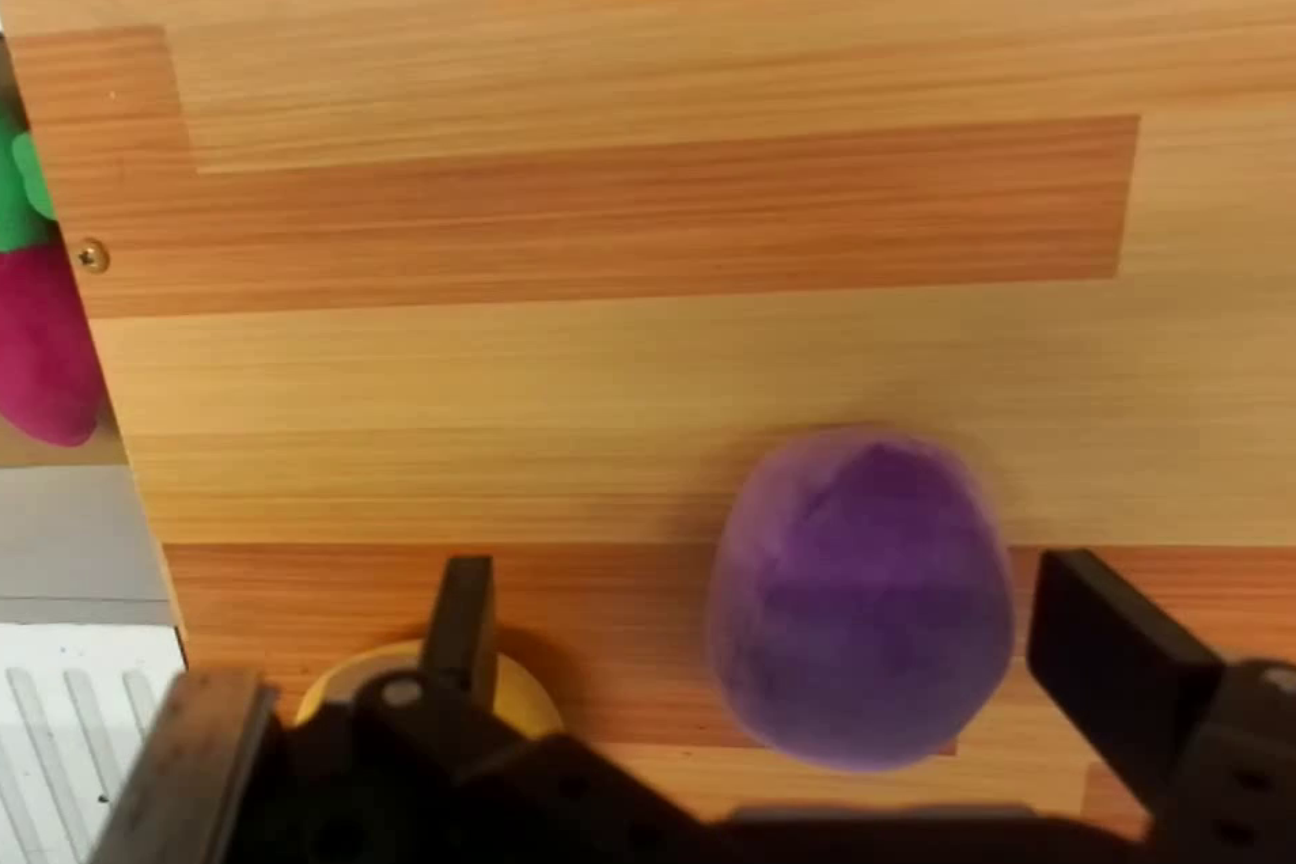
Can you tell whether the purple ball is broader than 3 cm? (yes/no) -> yes
